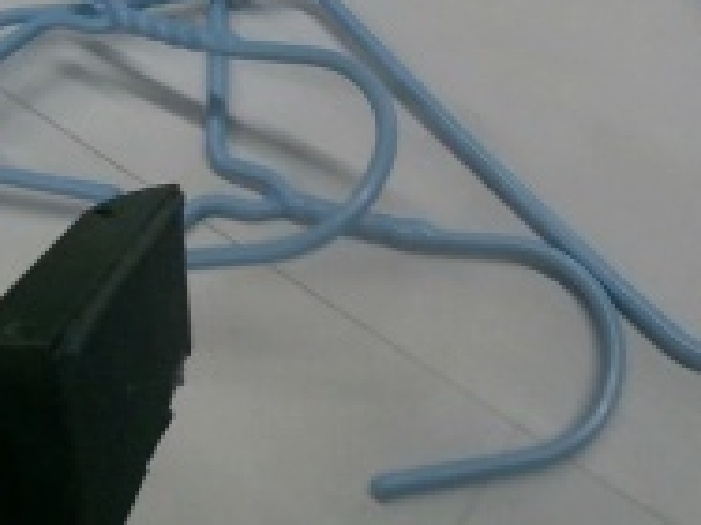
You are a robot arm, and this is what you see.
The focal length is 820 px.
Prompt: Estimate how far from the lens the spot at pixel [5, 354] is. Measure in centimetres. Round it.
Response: 7 cm

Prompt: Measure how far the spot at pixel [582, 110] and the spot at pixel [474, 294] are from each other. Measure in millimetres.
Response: 54 mm

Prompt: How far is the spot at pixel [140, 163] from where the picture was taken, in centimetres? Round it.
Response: 19 cm

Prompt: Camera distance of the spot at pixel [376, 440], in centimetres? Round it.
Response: 17 cm

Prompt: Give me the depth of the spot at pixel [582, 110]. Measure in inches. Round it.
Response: 8 in

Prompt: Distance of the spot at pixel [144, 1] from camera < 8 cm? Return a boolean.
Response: False

